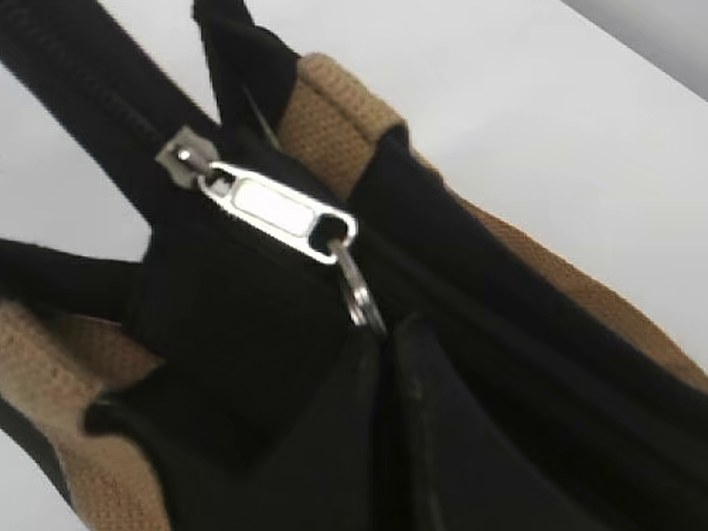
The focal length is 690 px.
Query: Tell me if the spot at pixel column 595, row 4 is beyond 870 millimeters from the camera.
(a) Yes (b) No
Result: (b)
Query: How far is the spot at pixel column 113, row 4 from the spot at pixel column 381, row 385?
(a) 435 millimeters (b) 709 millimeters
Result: (a)
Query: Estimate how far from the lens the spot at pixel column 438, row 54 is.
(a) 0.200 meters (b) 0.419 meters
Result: (b)
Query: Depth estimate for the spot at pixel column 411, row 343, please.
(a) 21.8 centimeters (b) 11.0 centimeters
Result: (b)
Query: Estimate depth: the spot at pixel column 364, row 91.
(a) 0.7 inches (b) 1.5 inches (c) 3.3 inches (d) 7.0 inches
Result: (d)
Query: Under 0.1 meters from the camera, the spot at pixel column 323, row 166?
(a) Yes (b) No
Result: (b)
